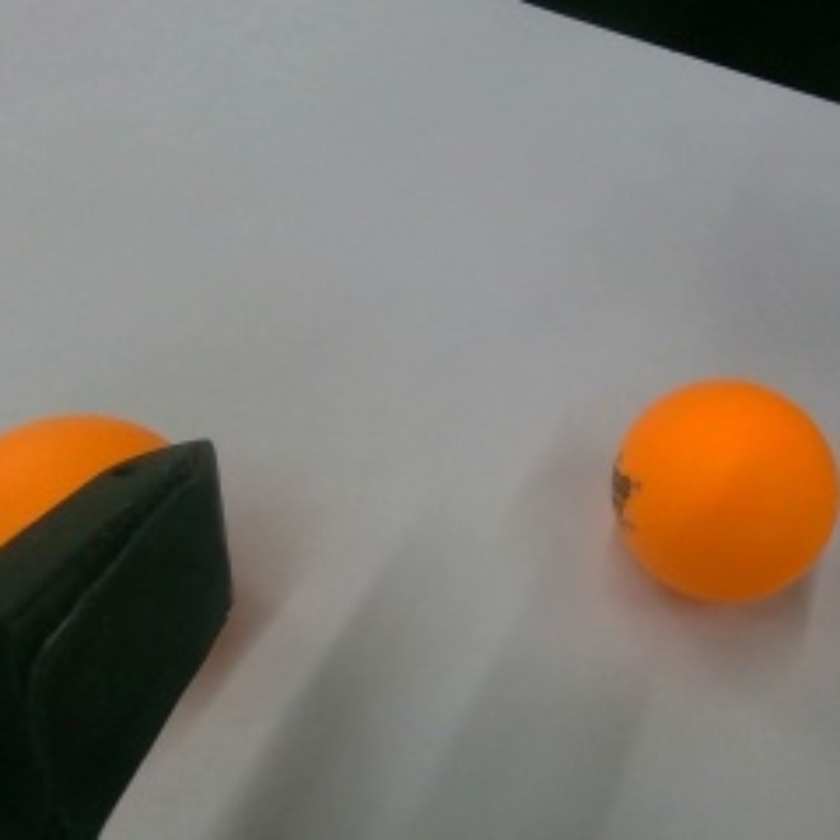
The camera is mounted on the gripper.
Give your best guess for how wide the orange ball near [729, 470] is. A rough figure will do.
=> 0.04 m
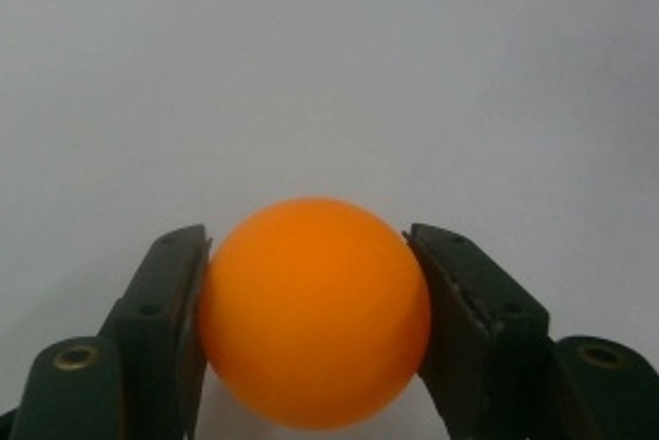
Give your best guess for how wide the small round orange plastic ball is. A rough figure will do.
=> 0.03 m
